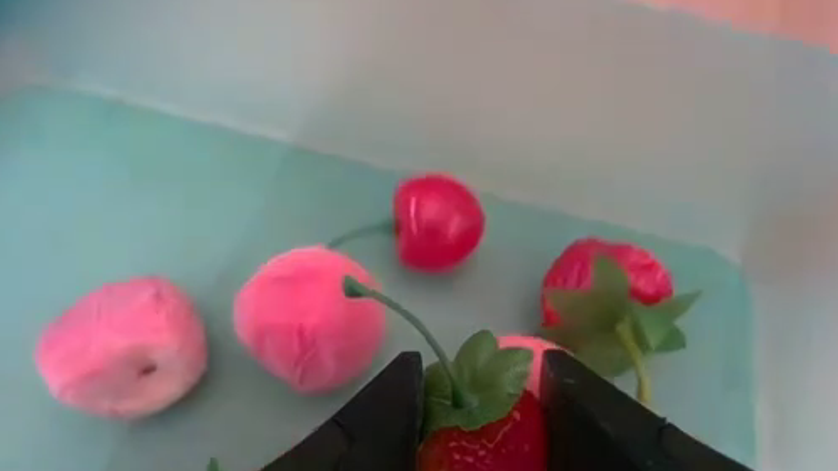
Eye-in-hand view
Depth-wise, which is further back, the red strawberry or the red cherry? The red cherry
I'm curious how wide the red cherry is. 0.9 in
